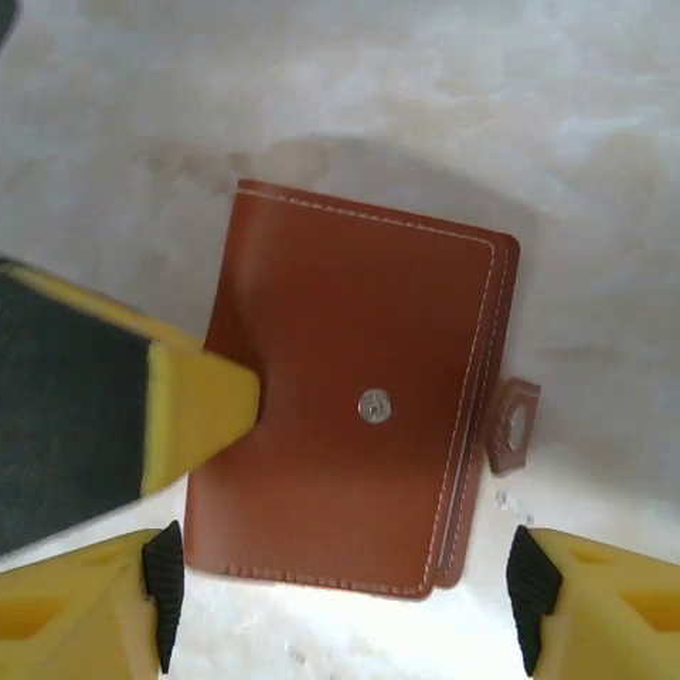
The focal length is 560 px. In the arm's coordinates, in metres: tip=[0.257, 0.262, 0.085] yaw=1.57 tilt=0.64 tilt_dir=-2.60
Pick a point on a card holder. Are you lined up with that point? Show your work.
Card holder: pixel (364, 312)
Where the gripper would land if it went straight down: (426, 492)
Offset right in the image ≈ -0.012 m
Offset up in the image ≈ 0.049 m
Image right, in the arm's axes = (cos(yaw), sin(yaw)) = (cos(1.57), sin(1.57)) = (0.001, 1.000)
Image up, in the arm's axes = (-sin(yaw), cos(yaw)) = (-1.000, 0.001)
Move = offset right × image right + offset up × image up = -0.012 × (0.001, 1.000) + 0.049 × (-1.000, 0.001) = (-0.049, -0.012) m
Target = tip + move = (0.257, 0.262) + (-0.049, -0.012) = (0.208, 0.250) m
Distance to move = √((-0.049)² + (-0.012)²) = 0.050 m
Lined up (within 0.02 m)? 0.050 ≥ 0.02, so no
